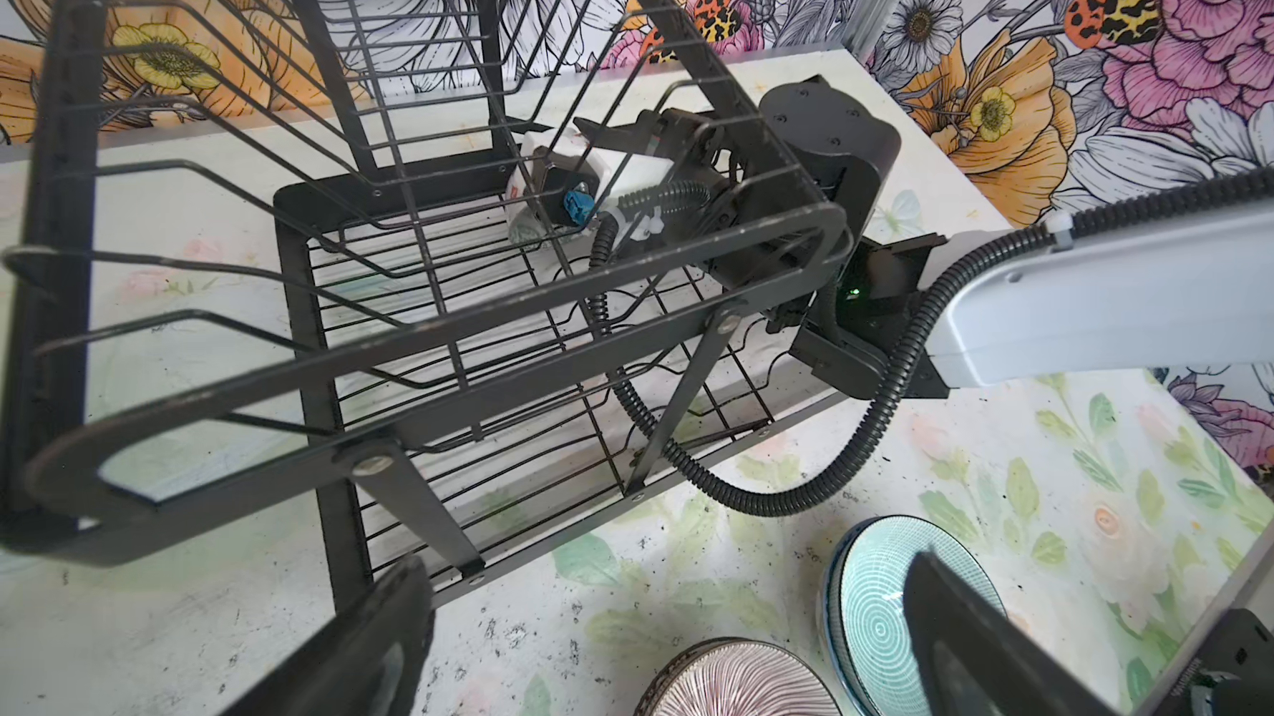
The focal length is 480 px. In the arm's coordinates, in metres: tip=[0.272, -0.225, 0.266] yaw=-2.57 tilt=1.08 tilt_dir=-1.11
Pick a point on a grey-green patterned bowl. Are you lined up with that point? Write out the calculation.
Grey-green patterned bowl: pixel (866, 578)
Spot straight below the gripper: (583, 642)
Error right in the image ≈ 0.183 m
Error up in the image ≈ 0.032 m
Image right, in the arm's axes = (cos(yaw), sin(yaw)) = (cos(-2.57), sin(-2.57)) = (-0.841, -0.541)
Image up, in the arm's axes = (-sin(yaw), cos(yaw)) = (0.541, -0.841)
Move = error right × image right + error up × image up = 0.183 × (-0.841, -0.541) + 0.032 × (0.541, -0.841) = (-0.137, -0.126) m
Target = tip + move = (0.272, -0.225) + (-0.137, -0.126) = (0.135, -0.351) m
Distance to move = √((-0.137)² + (-0.126)²) = 0.186 m
Lined up (within 0.02 m)? 0.186 ≥ 0.02, so no
